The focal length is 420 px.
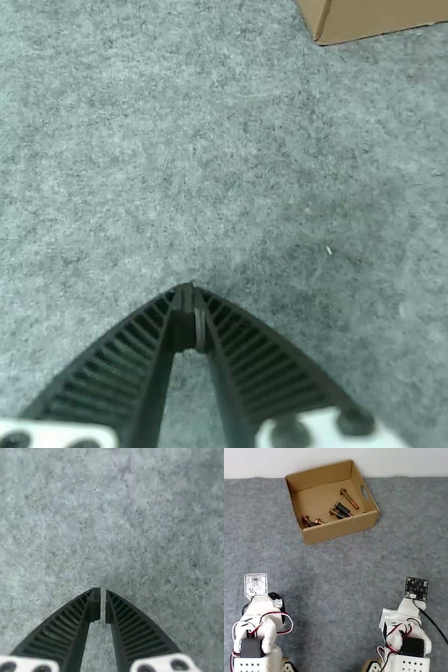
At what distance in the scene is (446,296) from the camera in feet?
0.576

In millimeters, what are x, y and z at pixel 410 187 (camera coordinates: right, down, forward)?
(85, -17, 194)

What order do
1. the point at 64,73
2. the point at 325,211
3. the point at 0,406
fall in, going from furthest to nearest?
the point at 64,73 → the point at 325,211 → the point at 0,406

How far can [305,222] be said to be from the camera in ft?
0.607

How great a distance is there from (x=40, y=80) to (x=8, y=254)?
8.9 centimetres

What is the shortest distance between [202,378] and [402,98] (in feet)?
0.541

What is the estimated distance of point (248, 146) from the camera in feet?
0.649

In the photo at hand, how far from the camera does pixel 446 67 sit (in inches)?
8.75

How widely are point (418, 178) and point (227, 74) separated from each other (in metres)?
0.105

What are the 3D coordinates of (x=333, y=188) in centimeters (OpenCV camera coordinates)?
(5.0, -1.6, 19.2)

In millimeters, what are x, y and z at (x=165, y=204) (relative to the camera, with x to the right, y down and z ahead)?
(-26, -8, 185)

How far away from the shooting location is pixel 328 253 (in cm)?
18.0

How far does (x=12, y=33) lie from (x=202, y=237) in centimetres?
14.9

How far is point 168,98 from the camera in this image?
206mm

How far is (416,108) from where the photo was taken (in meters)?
0.211

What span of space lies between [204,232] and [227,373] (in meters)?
0.094

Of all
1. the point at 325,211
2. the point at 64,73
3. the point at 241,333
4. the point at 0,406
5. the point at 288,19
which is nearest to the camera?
the point at 241,333

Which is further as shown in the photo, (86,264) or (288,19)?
(288,19)

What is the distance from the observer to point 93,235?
0.584 ft

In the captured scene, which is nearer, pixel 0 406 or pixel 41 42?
pixel 0 406

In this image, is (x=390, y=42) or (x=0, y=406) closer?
(x=0, y=406)

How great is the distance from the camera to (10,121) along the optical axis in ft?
0.644

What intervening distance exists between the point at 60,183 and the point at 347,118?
0.138m
